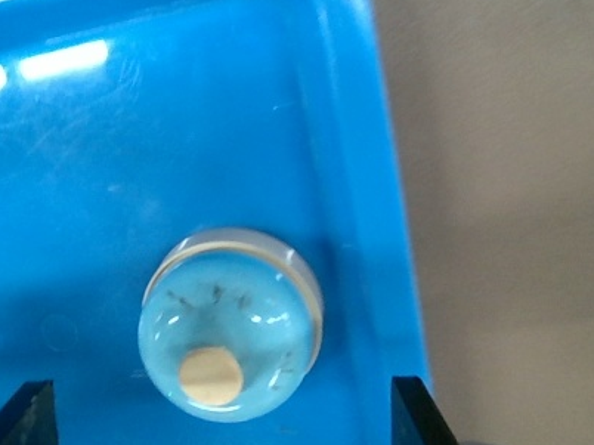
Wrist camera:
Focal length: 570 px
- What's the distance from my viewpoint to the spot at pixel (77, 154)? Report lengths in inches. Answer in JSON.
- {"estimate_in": 7.8}
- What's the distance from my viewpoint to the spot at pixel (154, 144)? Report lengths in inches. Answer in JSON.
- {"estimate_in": 7.7}
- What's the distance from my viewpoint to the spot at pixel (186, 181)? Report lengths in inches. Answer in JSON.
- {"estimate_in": 7.8}
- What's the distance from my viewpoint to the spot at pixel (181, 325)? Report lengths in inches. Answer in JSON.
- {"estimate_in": 6.8}
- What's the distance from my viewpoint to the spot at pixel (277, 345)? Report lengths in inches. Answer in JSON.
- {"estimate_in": 6.9}
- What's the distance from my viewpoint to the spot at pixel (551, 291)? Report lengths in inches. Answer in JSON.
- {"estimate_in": 8.0}
